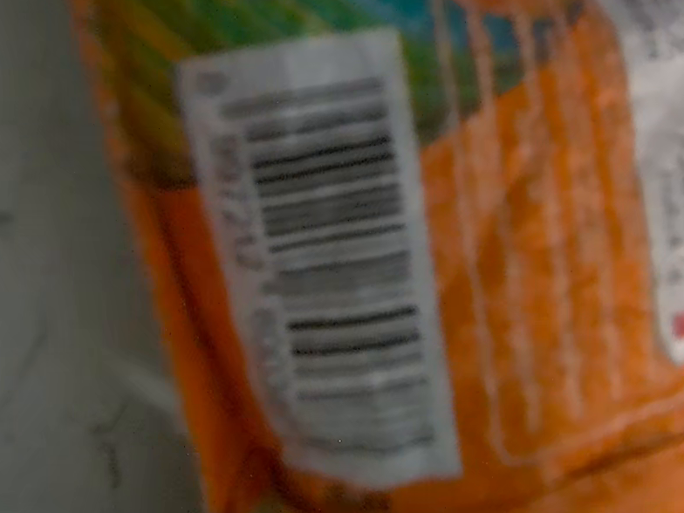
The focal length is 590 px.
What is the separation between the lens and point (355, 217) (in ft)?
0.16

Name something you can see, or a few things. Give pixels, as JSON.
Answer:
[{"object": "orange packet", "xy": [495, 249]}]

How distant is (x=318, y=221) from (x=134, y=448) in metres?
0.04

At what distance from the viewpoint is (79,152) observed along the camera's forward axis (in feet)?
0.18

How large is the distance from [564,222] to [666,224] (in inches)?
0.46

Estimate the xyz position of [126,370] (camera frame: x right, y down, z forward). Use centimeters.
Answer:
(-2.4, 1.2, 6.7)

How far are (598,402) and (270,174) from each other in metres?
0.04

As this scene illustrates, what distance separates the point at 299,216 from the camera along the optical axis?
4.8cm

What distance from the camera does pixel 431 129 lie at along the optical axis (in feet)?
0.16

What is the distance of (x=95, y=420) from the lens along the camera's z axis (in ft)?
0.22

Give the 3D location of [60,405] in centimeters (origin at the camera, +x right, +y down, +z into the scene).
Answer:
(-2.9, 1.4, 6.4)

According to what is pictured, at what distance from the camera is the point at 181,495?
8.0 cm

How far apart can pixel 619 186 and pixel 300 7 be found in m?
0.03

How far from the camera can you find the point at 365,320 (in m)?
0.05

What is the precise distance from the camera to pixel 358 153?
47mm
